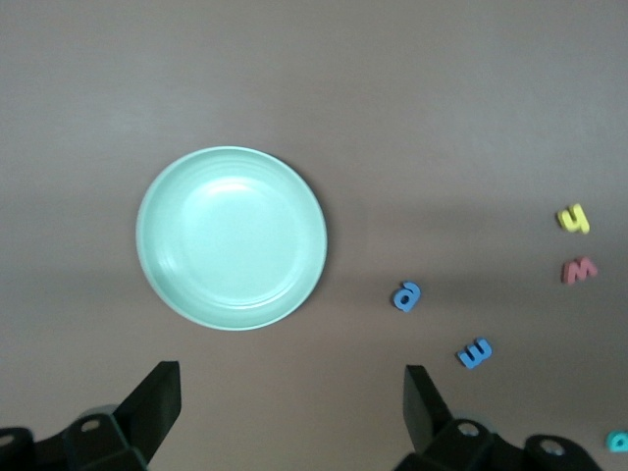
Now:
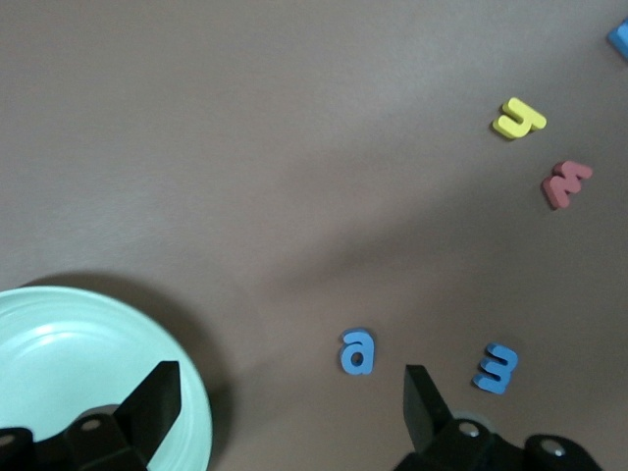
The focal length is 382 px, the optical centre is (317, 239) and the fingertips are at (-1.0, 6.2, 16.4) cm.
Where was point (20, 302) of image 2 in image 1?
[223, 158]
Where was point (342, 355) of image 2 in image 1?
[397, 293]
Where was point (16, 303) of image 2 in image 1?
[220, 158]
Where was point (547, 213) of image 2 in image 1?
[557, 282]
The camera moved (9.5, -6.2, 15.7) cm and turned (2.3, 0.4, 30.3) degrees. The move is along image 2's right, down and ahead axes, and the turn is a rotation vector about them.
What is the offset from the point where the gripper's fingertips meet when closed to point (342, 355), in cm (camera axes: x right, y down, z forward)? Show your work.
Same point in image 1: (397, 293)
Lens distortion: small
Corrected for the turn = (397, 293) rotated by (-2.3, -0.4, -30.3) degrees = (415, 261)
Parallax in y = 261 − 355 = -94 px
Pixels from centre = 261 − 239 = 22 px
Depth = (focal length × move down − pixels from centre × move ahead) / parallax = (382 × (-6.2) − 22 × 15.7) / (-94) = (-2368.4 − 345.4) / (-94) = -2713.8 / (-94) = 28.9 cm
Right of the camera = (x − centre x) × depth / focal length = (342 − 317) × 28.9 / 382 = 1.9 cm
Down from the camera = (y − centre y) × depth / focal length = (355 − 239) × 28.9 / 382 = 8.8 cm
Offset = (right, down, depth) − fingertips = (1.9, 8.8, 28.9) − (-1.0, 6.2, 16.4) = (2.9, 2.6, 12.5) cm
Between the fingers? no
